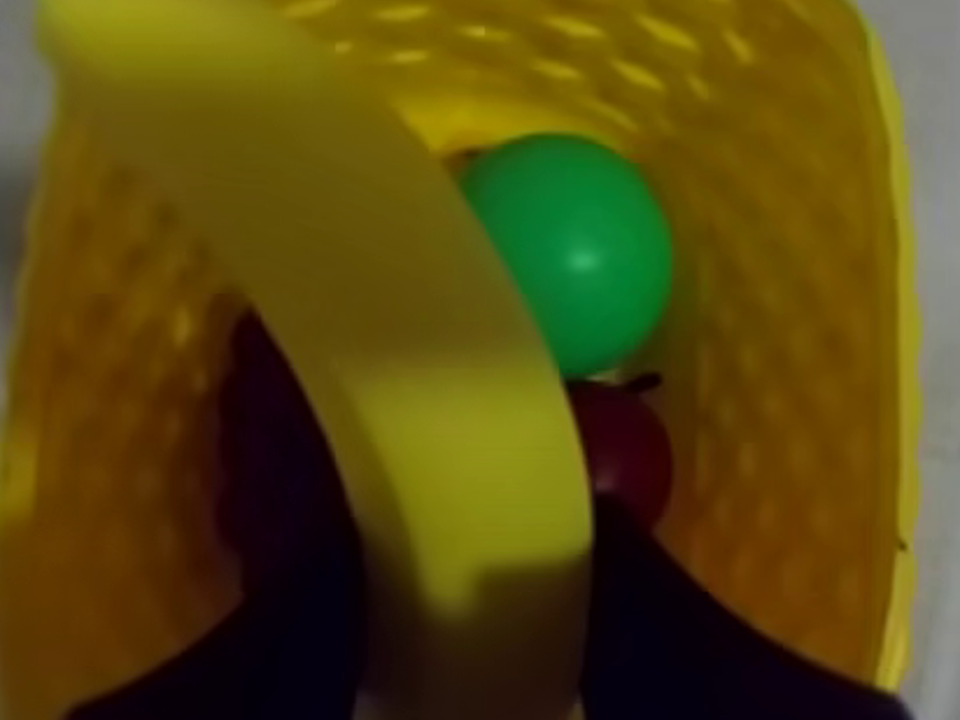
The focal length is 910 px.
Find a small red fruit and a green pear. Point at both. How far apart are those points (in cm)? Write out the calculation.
Small red fruit: pixel (625, 448), depth ≈ 24.6 cm
Green pear: pixel (574, 248), depth ≈ 25.3 cm
Gap in the image plane ≈ 5.8 cm
Depth gap = 25.3 - 24.6 = 0.7 cm
Total distance = sqrt(gap in the image plane^2 + depth gap^2) = sqrt(5.8^2 + 0.7^2) = 5.8 cm
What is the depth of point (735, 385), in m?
0.25
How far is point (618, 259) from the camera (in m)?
0.26
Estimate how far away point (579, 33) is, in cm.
28.3
